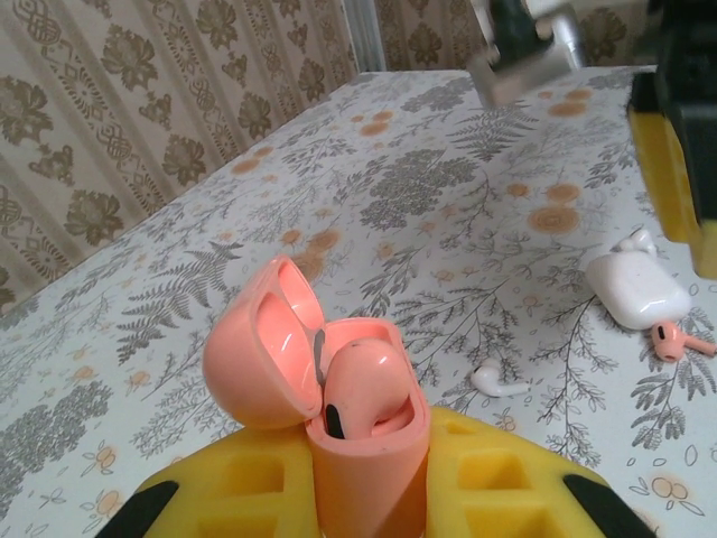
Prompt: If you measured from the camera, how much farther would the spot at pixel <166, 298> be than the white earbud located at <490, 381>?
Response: 15 cm

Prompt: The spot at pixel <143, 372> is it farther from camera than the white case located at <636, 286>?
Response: yes

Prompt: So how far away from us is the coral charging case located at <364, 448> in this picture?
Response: 7 cm

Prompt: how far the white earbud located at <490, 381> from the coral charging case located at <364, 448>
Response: 20 cm

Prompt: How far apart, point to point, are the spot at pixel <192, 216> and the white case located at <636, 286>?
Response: 45 cm

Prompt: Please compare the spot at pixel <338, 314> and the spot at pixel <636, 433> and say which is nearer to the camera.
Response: the spot at pixel <636, 433>

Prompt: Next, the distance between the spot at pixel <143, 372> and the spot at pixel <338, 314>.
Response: 16 cm

